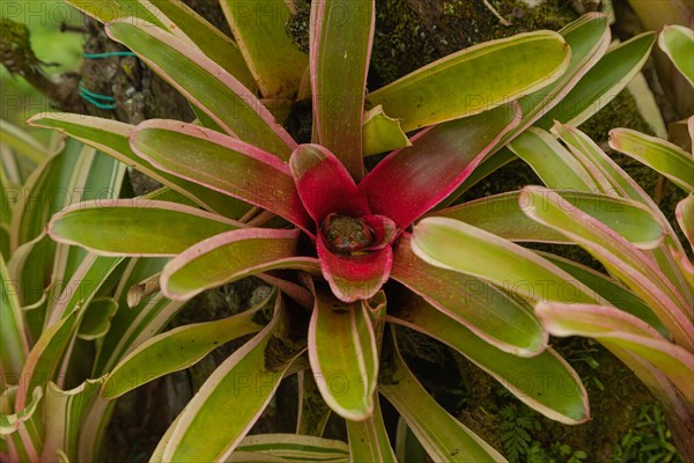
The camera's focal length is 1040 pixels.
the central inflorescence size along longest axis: 0.053 m
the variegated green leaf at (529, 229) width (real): 0.048 m
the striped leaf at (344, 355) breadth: 0.060 m
